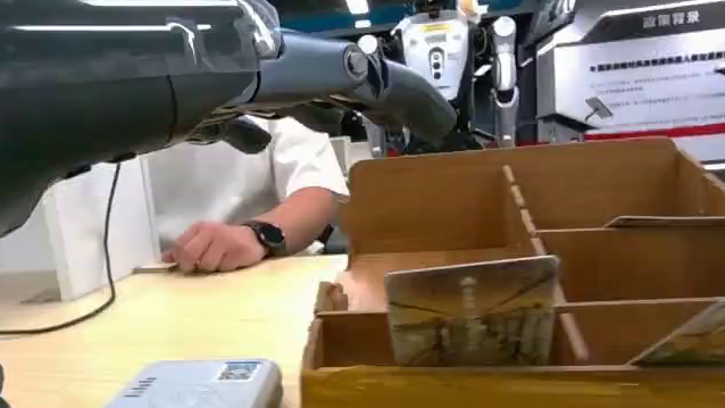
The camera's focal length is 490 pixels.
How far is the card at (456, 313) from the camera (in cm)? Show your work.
True span ~ 5.5 cm
Edges: (388, 317), (555, 309)
Span in pixels = sqrt((555 - 388)**2 + (317 - 309)**2) = 167 px
Distance = focal length * true span / span in pixels = 490 * 5.5 / 167 = 16.1 cm
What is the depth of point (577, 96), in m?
6.215
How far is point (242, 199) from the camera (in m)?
0.912
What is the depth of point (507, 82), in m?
2.014
